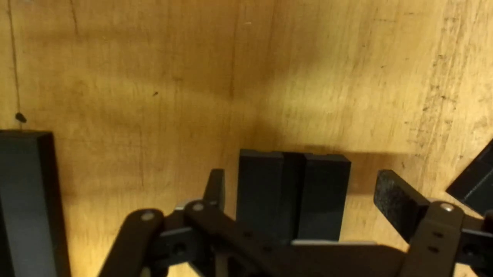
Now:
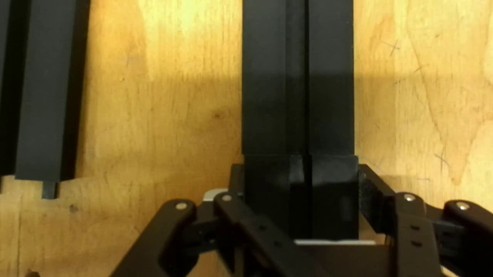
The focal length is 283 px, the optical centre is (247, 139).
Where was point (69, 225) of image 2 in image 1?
out of view
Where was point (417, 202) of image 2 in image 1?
on the gripper
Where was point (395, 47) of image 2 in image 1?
out of view
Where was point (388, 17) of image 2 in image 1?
out of view
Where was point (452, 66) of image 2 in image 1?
out of view
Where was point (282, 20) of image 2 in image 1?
out of view
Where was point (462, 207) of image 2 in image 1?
on the gripper
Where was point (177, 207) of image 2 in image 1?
on the gripper
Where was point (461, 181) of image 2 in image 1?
out of view
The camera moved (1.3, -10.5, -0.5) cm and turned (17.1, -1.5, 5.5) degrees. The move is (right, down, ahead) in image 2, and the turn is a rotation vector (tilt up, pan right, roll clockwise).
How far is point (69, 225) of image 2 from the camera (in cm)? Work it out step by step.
Same point in image 1: out of view, so can't triangulate
Depth by eye ≈ 17.3 cm
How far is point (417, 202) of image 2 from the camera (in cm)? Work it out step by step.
Same point in image 1: it moves with the camera, so can't triangulate
Depth by eye ≈ 11.8 cm
